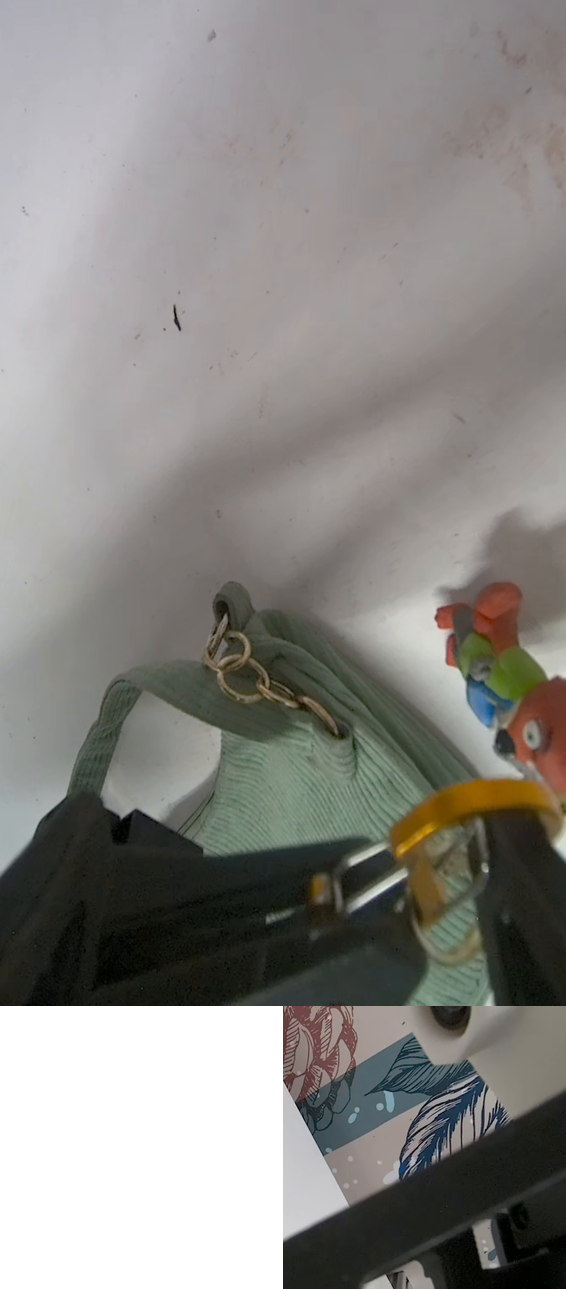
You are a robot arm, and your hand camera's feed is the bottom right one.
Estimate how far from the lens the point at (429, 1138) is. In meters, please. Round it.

0.56 m

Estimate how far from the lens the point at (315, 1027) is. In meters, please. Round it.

0.51 m

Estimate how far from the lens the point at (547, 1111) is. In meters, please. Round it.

0.06 m

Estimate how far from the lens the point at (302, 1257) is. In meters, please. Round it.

0.05 m

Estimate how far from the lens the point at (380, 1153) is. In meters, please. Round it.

0.57 m

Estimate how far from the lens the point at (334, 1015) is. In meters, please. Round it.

0.51 m

